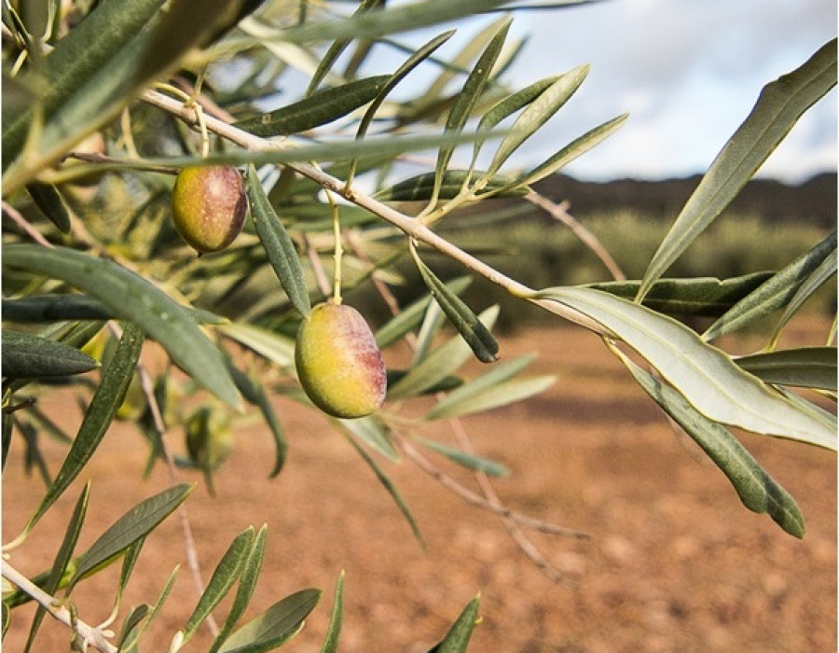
1. What distance is the drooping leaf at (x=97, y=416) from the camera at, in meters? Roughly is fine.
Approximately 0.27 meters
2. Length of the straight line joining the ripening olive at (x=340, y=362) and the olive tree branch at (x=369, y=206), in meters? Roughly is fine.
Approximately 0.03 meters
3. How far from the camera would you say the narrow green leaf at (x=133, y=308) is, in meters? Roughly is fine.
Approximately 0.20 meters
4. What's the camera's distance to the olive tree branch at (x=369, y=206), in meters? Roughly is fine.
Approximately 0.26 meters
5. Figure out whether pixel (x=99, y=55) or pixel (x=735, y=316) is nearer the camera.
Pixel (x=99, y=55)
6. Estimate how far from the lens the ripening olive at (x=340, y=362) is. Report lengths in meters. Roughly is fine.
Approximately 0.27 meters
